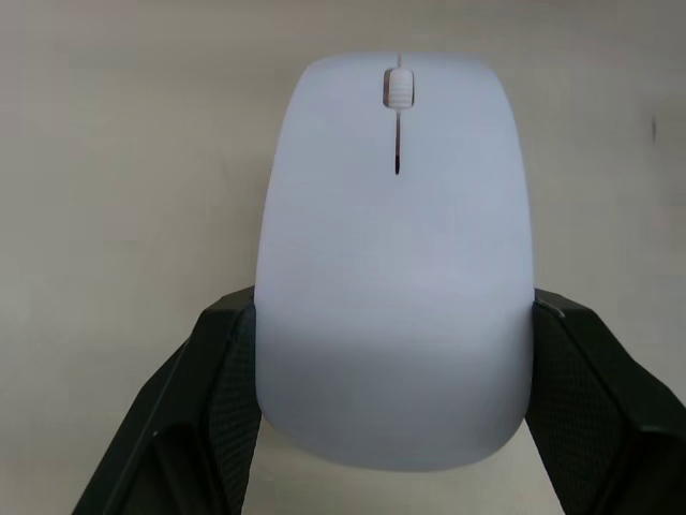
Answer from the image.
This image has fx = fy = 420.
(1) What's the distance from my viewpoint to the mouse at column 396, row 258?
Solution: 8.0 centimeters, roughly.
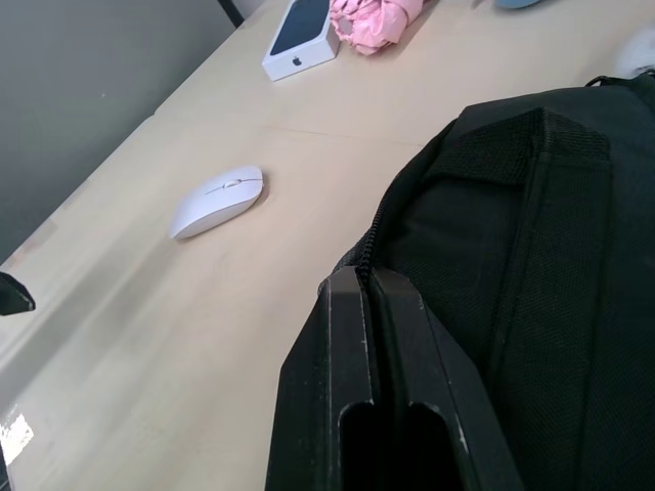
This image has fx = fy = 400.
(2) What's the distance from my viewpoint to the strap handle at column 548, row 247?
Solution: 9.7 centimeters, roughly.
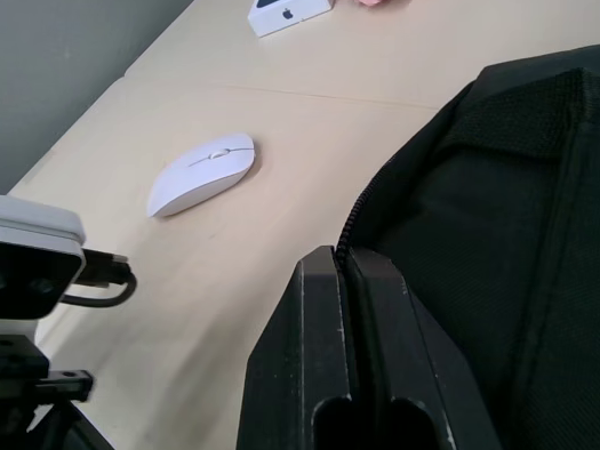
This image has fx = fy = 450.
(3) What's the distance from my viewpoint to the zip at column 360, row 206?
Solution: 10.8 centimeters, roughly.
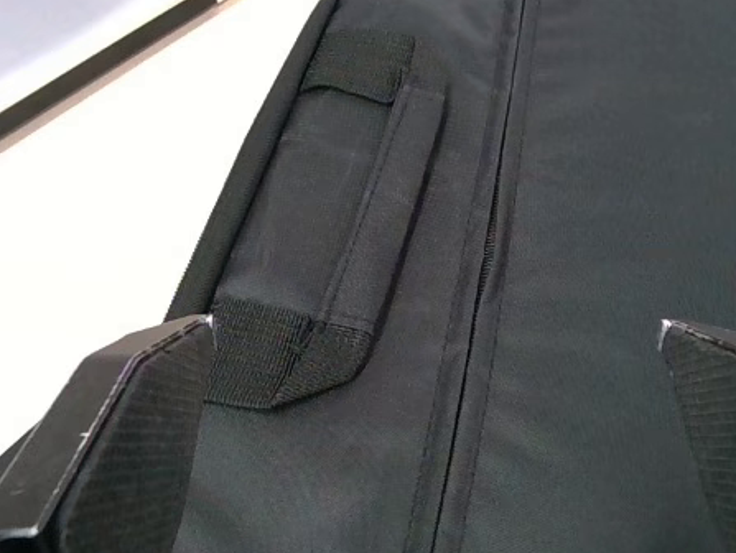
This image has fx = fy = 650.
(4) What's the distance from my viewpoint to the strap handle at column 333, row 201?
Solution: 22.9 centimeters, roughly.
